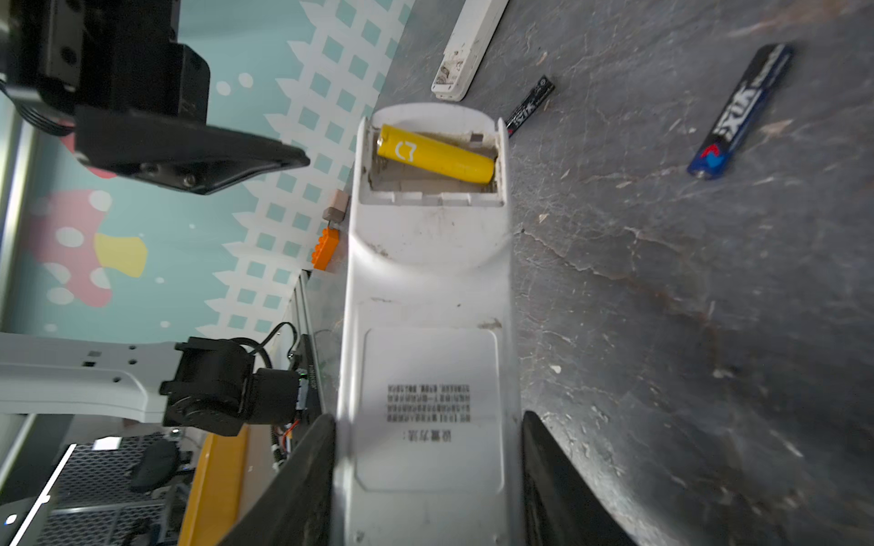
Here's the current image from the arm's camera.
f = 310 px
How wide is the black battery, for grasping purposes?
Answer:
1.1 cm.
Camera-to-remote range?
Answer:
9.9 cm.
